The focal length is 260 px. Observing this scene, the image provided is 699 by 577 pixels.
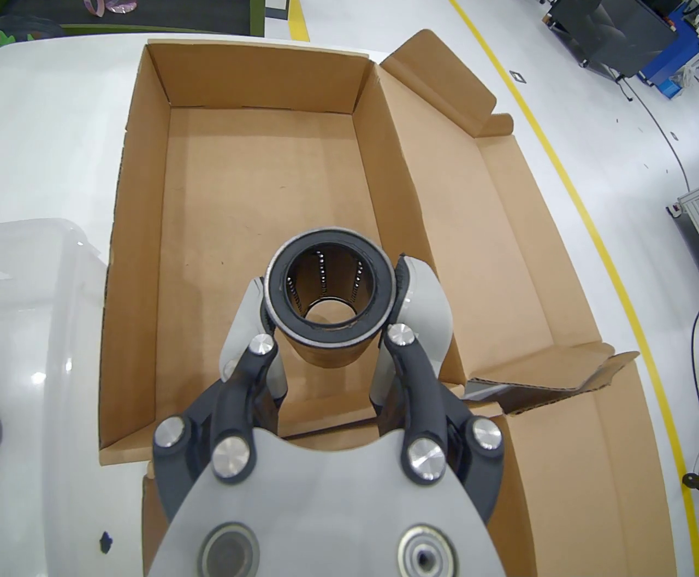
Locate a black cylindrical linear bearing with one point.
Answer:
[329, 298]

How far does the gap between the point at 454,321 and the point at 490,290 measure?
2.79 inches

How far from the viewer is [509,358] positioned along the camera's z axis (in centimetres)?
21.1

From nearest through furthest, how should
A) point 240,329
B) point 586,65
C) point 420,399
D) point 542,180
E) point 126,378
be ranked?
point 420,399, point 240,329, point 126,378, point 542,180, point 586,65

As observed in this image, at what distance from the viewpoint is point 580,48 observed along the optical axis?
2.236 meters

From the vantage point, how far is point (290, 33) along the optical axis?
51.91 inches

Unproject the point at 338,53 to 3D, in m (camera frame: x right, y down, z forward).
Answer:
(-0.003, -0.225, 0.249)

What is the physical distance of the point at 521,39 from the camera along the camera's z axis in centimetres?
204.5

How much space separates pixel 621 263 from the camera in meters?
1.340

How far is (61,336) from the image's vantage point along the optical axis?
0.360 feet

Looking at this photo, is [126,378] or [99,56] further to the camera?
[99,56]

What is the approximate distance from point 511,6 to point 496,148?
11.599ft

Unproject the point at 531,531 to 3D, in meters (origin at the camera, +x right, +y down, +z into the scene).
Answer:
(0.120, 0.158, 0.146)

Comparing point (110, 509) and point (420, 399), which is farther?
point (110, 509)

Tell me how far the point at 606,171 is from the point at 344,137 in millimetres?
2326

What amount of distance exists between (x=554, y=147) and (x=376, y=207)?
1.939 m

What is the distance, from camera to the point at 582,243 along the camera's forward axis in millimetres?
1282

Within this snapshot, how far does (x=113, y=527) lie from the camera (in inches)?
6.28
